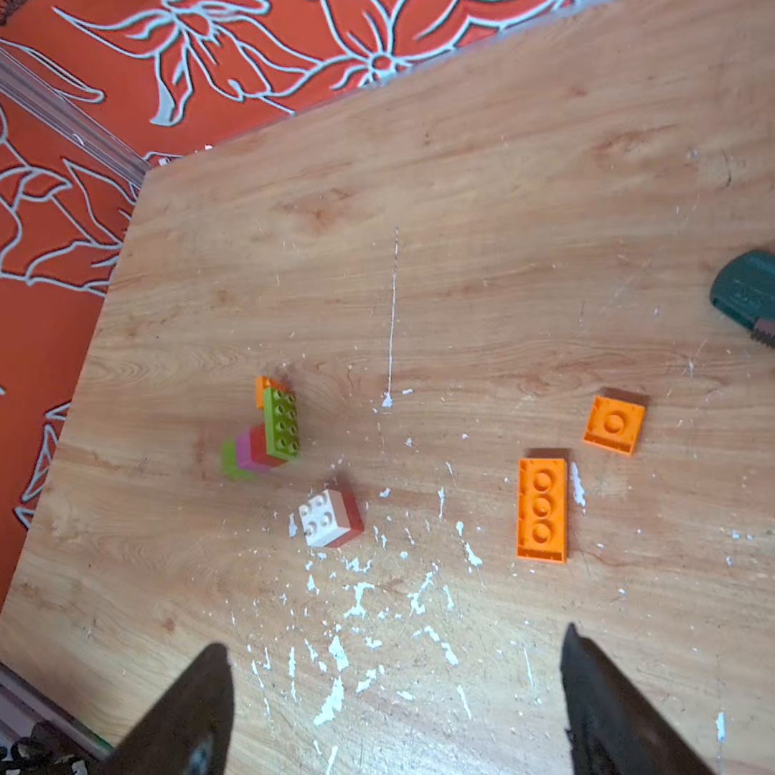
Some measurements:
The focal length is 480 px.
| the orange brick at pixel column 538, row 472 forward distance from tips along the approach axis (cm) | 22 |
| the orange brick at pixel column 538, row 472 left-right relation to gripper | right |
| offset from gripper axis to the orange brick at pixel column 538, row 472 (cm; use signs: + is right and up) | (10, -11) |
